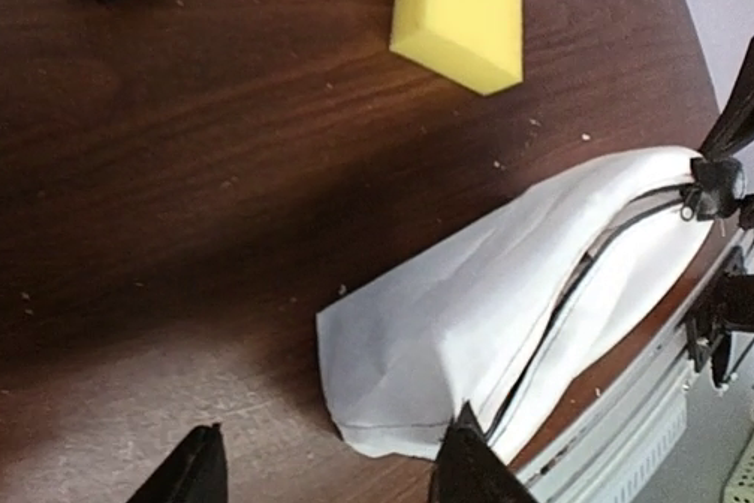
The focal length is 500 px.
### With image rows numbered from the top starting at zero, is the row number of the yellow sponge block at 457,20 smaller than that of the white pouch?
a: yes
b: no
a

### If the gripper traveled in a straight line from the camera to each object, which trip would be longer, the white pouch or the yellow sponge block at 457,20?
a: the yellow sponge block
b: the white pouch
a

### If the gripper closed right now aiming at the white pouch, on which side of the white pouch, from the camera's view, would the gripper close, right or left?
a: left
b: right
a

### In 'the yellow sponge block at 457,20 is ___ the camera than the white pouch', which phrase, farther from or closer to, would make the sentence wrong?
a: closer to
b: farther from
a

